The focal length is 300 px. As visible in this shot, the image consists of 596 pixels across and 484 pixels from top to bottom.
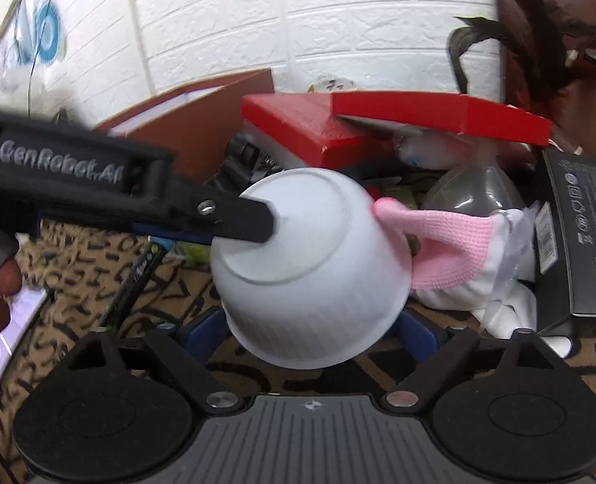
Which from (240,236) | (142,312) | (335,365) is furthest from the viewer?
(142,312)

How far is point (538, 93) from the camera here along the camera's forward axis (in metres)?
0.211

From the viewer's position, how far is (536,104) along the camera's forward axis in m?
0.222

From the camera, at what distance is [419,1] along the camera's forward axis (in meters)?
0.303

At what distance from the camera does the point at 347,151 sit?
197 millimetres

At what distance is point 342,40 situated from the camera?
15.05 inches

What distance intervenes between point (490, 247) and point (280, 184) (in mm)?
98

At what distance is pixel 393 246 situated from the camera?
13.6 cm

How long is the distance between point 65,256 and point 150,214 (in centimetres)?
30.9

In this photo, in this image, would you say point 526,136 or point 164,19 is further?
point 164,19

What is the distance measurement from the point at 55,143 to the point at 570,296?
0.631 feet

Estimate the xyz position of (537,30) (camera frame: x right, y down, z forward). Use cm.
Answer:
(20.3, -18.1, 15.3)

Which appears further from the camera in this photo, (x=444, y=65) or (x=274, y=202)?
(x=444, y=65)

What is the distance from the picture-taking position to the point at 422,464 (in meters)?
0.038

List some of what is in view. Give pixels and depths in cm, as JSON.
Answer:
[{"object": "white bowl", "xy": [313, 266], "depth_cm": 12.0}, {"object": "blue-capped marker", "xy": [140, 274], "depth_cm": 19.5}, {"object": "open brown box", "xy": [206, 119], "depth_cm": 29.5}]

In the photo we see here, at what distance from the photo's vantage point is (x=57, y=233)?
34.5 cm

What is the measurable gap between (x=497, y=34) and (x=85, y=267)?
458 millimetres

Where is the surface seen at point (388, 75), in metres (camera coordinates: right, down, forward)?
(0.131, -0.246, 0.392)
